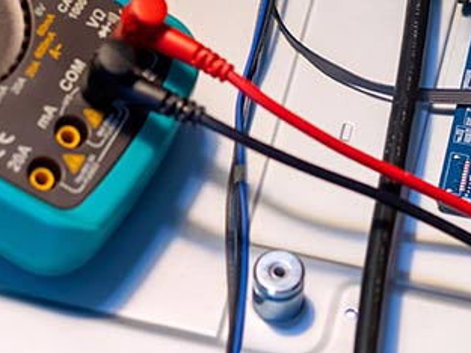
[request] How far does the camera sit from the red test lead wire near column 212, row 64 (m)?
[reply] 0.647 m.
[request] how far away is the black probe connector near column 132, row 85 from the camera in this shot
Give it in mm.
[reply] Somewhere near 648 mm.
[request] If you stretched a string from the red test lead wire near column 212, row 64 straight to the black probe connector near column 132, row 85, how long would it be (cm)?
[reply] My estimate is 2.3 cm.
